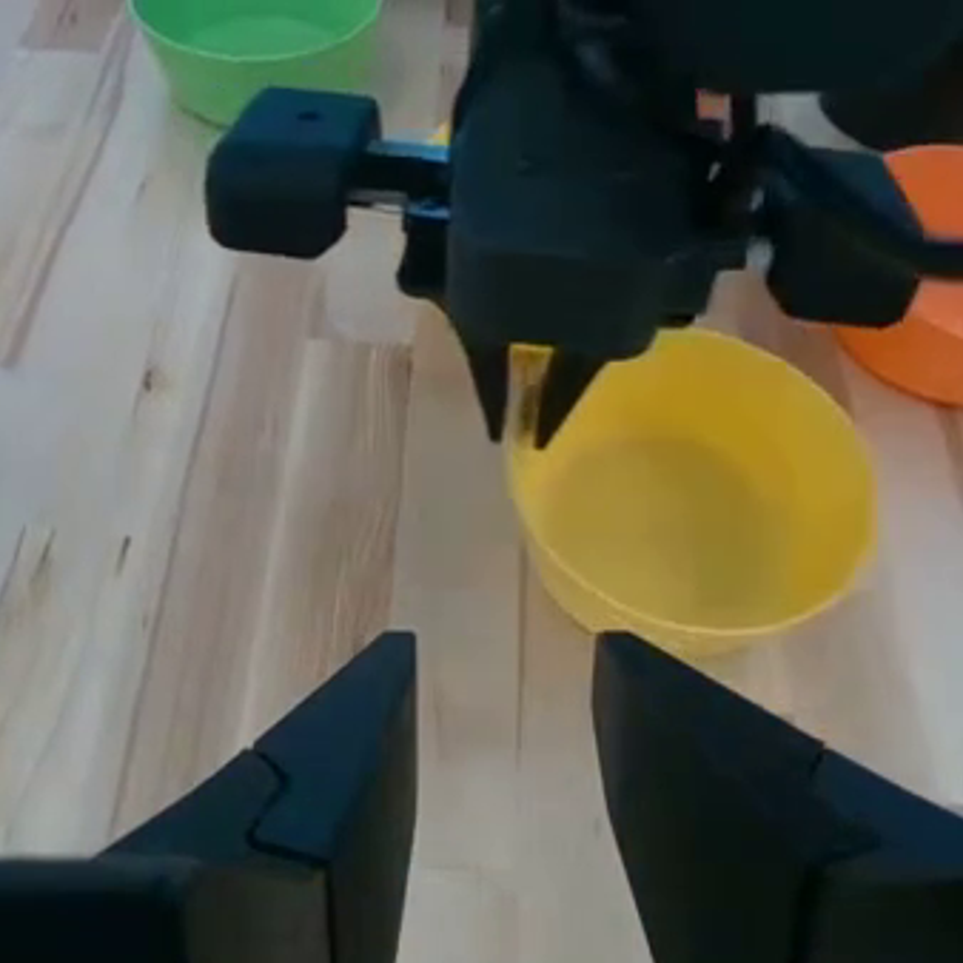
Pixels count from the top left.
<question>Which side edge of the image, left or right, would the yellow mini bowl seen at (x=696, y=497) reach first if pushed sideways along the shortest route out?
(a) left
(b) right</question>
<answer>(b) right</answer>
<question>Viewed in portrait after a clockwise quarter-turn, does the green bowl seen at (x=215, y=58) lie toward the top or bottom?
(a) bottom
(b) top</question>
<answer>(b) top</answer>
